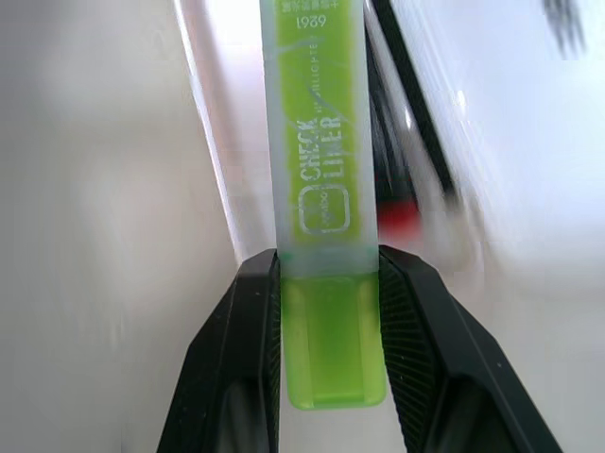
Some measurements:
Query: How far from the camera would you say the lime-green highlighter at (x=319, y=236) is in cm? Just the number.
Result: 8.6
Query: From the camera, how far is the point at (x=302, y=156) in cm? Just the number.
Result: 8.4
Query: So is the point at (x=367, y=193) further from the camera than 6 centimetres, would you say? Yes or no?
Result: yes
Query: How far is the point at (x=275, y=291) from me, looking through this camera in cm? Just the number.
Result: 7.8
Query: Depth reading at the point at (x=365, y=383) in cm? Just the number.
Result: 8.7
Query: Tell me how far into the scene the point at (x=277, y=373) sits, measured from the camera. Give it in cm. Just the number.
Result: 7.1
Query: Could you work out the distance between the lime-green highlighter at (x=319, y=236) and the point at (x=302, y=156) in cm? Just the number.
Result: 1.9
